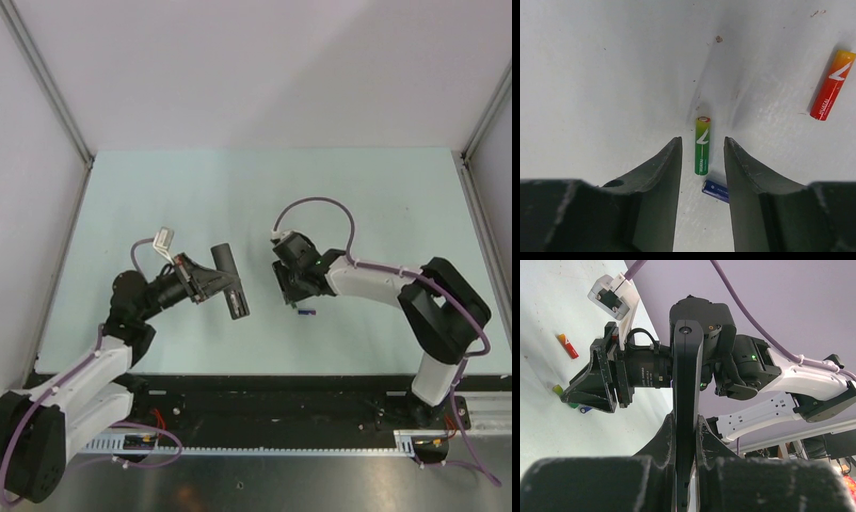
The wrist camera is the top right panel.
fingertips to the red battery at (x=830, y=85) = 9 centimeters.
claw tip to the blue-purple battery at (x=715, y=190) distance = 4 centimeters.
the green battery at (x=702, y=146) depth estimate = 15 centimeters.
